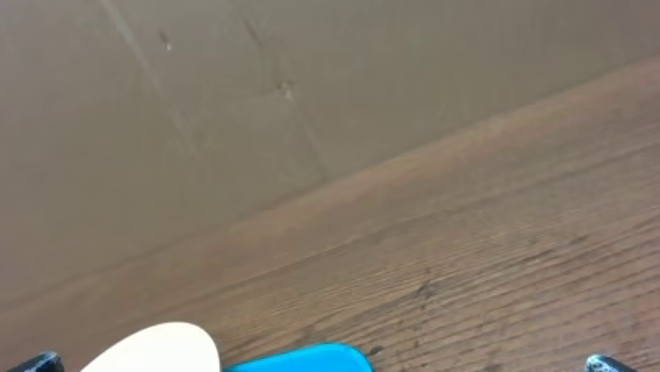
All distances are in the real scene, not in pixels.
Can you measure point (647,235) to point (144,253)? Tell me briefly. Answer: Best guess: 61.9 centimetres.
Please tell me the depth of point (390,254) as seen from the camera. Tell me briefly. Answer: 46.2 centimetres.
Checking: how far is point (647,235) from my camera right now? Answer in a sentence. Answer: It's 34.5 centimetres away.
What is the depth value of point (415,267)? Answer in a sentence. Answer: That's 43.1 centimetres.
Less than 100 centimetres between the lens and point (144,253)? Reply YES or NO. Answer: YES
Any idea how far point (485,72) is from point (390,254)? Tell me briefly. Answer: approx 24.5 centimetres
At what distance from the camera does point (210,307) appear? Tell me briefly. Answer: Roughly 53.2 centimetres.
